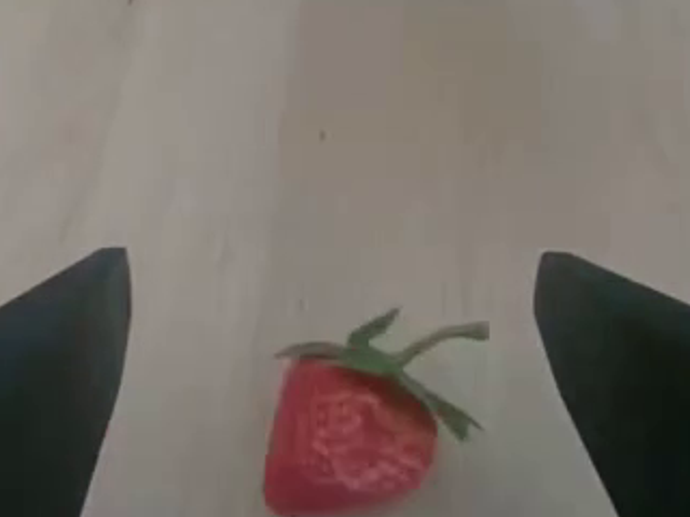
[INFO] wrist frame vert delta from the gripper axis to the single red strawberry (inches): 1.2 down
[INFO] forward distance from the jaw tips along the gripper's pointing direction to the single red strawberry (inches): 0.3
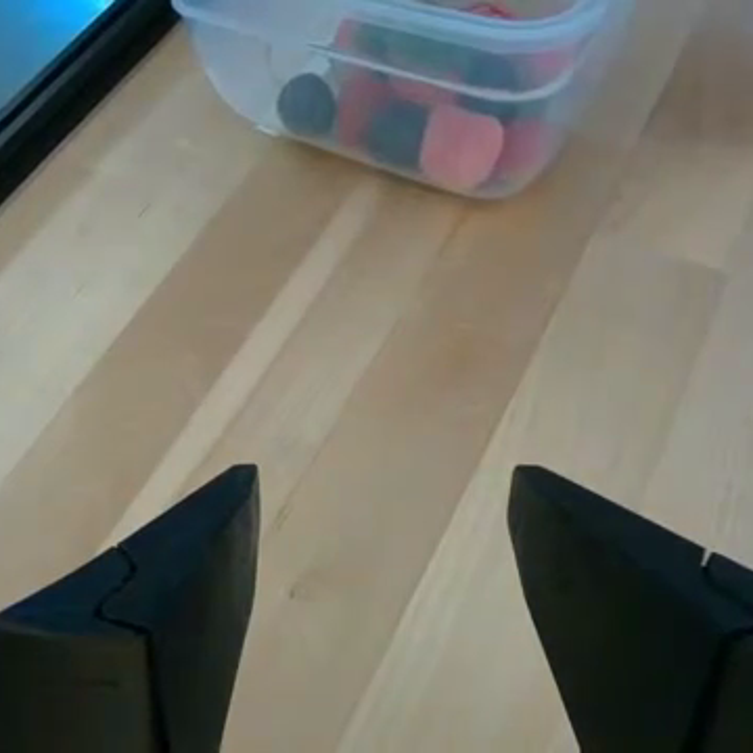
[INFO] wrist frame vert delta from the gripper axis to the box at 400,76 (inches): 2.9 up
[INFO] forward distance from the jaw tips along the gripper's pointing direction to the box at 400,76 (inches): 5.9
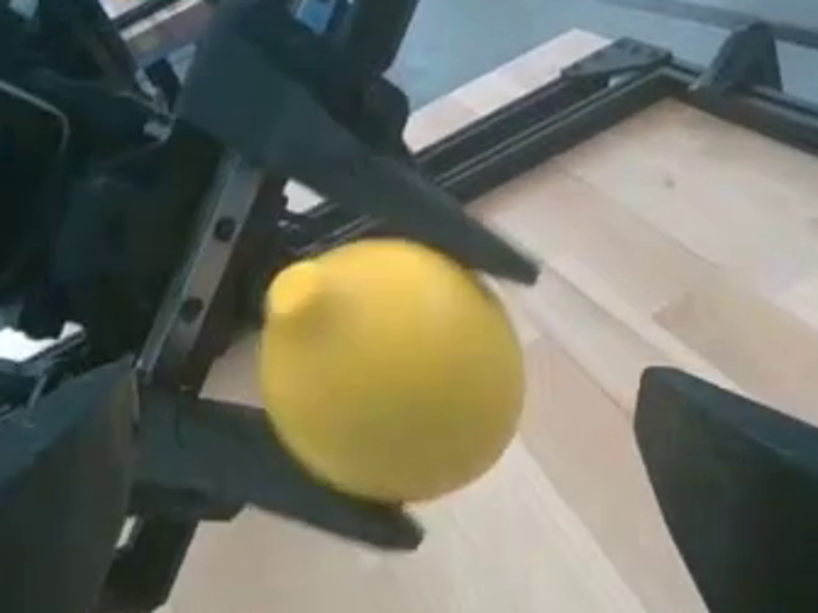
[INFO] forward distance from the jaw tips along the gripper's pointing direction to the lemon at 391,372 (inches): 0.6
